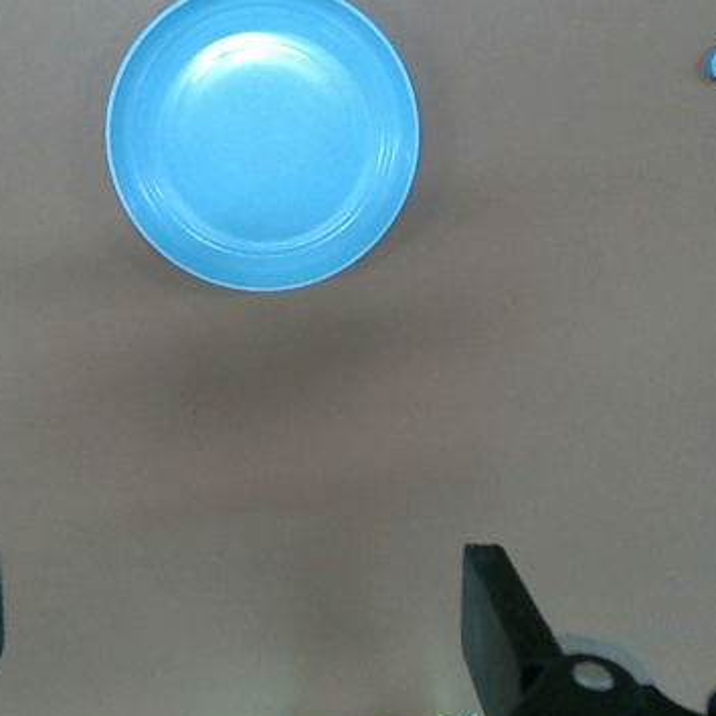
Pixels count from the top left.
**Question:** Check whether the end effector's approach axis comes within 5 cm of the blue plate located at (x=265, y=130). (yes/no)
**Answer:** No.

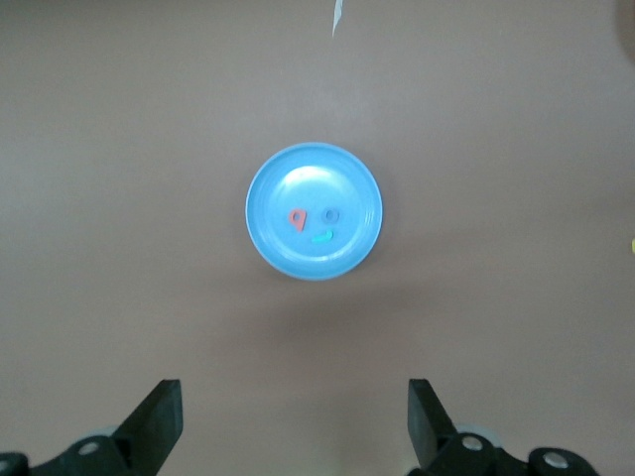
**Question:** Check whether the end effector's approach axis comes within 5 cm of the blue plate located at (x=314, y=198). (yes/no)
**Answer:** No.

